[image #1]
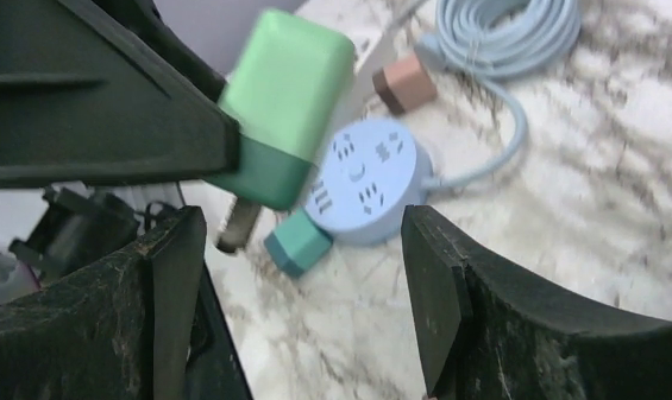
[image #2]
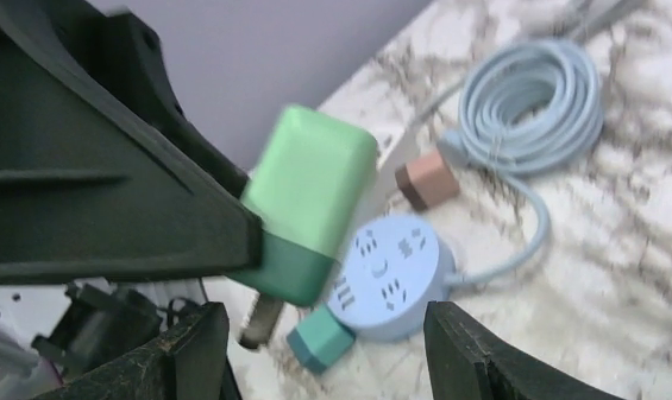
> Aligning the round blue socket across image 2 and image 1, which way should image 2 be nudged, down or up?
up
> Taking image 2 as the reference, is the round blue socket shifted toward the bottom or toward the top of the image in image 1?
toward the top
